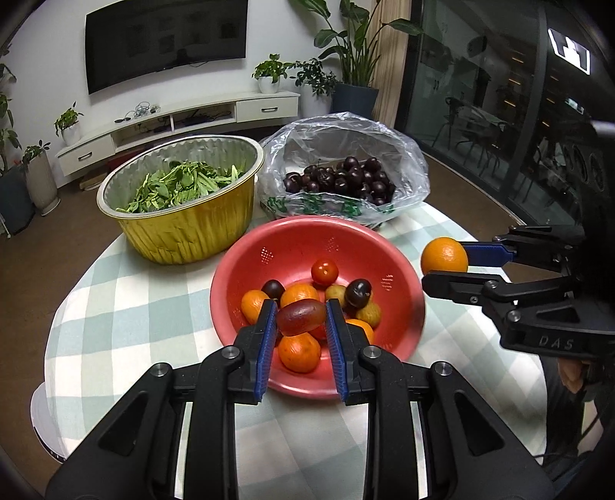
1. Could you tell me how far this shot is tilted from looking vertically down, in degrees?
45 deg.
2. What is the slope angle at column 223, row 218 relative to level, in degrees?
82 deg.
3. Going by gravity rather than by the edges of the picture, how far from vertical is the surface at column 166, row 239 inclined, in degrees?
12 deg.
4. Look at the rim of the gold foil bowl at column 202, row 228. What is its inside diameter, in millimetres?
234 mm.
